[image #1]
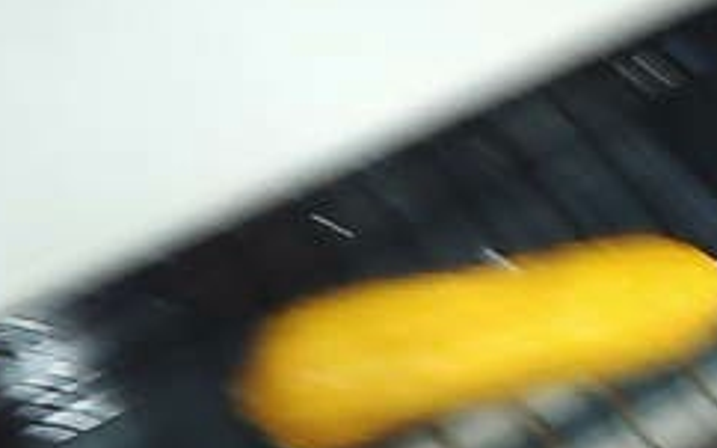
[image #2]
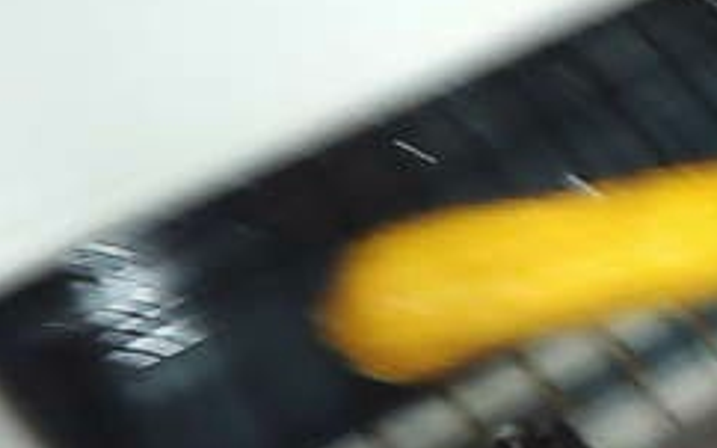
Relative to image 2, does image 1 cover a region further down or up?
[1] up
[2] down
[1]
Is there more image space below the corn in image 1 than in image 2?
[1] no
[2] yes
[1]
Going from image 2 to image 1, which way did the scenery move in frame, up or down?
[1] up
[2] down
[2]
